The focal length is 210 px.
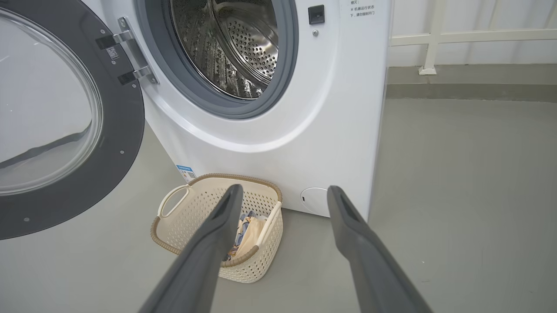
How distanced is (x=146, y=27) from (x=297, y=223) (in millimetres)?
541

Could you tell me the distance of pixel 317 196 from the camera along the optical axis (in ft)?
1.64

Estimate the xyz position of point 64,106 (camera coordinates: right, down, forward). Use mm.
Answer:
(-391, -90, 384)

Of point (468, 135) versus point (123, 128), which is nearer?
point (123, 128)

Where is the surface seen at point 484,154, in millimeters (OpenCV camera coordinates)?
(619, -3, 623)

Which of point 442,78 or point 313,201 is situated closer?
point 313,201

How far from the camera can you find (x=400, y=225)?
50.3 centimetres

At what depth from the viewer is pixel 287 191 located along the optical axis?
1.748 feet

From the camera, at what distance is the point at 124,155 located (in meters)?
0.46

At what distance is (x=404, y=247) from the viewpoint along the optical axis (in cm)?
46.0

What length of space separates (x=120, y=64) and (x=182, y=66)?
0.12m

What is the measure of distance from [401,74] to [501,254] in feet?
2.70

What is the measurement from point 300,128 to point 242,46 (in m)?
0.41

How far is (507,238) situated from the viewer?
0.43 metres

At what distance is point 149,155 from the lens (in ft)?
3.30

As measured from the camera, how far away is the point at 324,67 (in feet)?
1.06

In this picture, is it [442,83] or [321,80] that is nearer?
[321,80]

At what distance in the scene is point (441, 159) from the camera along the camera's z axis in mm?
644

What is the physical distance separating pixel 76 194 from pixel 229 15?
585mm

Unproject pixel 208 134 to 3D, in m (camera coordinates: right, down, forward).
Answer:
(-0.168, -0.052, 0.532)

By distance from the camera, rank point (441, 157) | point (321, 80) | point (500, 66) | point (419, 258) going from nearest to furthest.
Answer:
1. point (321, 80)
2. point (419, 258)
3. point (441, 157)
4. point (500, 66)

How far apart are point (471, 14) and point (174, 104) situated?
1118 millimetres

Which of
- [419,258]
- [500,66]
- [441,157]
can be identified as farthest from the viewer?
[500,66]
